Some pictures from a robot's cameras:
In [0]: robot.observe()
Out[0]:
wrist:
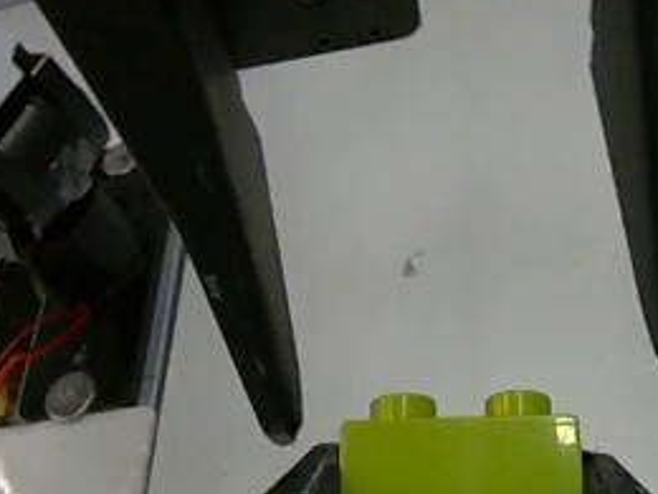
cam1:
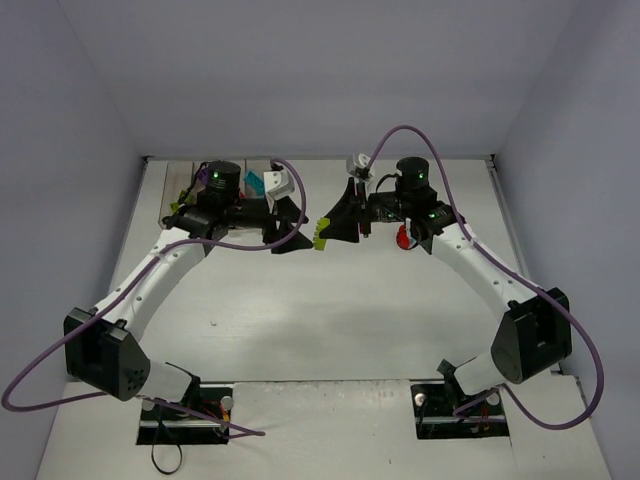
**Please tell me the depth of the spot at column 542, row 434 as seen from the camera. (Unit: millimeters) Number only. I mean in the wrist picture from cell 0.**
127

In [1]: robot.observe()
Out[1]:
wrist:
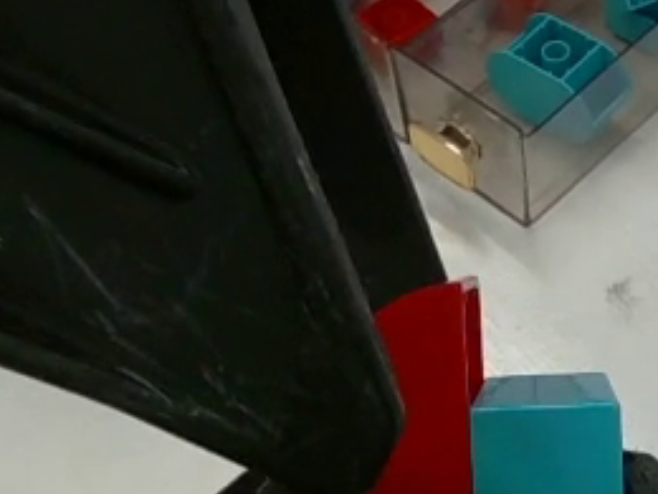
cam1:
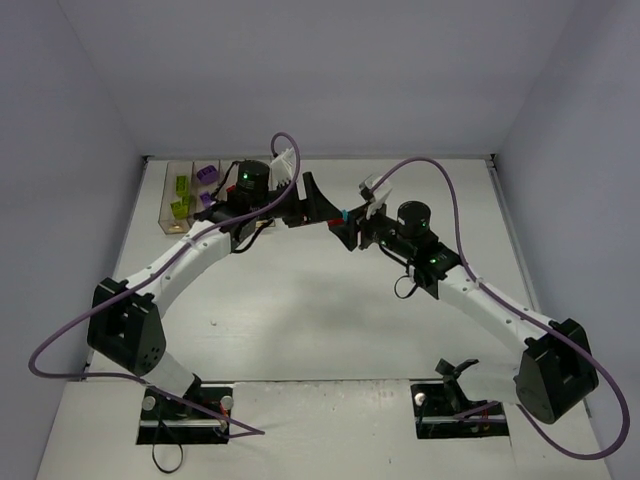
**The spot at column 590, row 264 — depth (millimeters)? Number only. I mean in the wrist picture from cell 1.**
436

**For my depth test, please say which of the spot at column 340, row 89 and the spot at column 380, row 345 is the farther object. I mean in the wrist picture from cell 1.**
spot at column 340, row 89

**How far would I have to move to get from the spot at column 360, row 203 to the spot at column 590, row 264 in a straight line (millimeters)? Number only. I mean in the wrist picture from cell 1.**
287

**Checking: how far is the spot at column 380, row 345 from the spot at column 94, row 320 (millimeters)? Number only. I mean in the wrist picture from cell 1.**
29

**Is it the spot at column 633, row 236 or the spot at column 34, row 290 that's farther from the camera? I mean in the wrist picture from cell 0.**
spot at column 34, row 290

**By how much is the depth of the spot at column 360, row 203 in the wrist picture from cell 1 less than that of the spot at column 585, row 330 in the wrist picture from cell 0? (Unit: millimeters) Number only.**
303

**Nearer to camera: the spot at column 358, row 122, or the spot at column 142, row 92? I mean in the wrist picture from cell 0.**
spot at column 142, row 92

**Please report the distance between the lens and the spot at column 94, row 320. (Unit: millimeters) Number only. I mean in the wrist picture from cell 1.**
103

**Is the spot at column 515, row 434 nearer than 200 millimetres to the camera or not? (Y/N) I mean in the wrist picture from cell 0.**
Y.

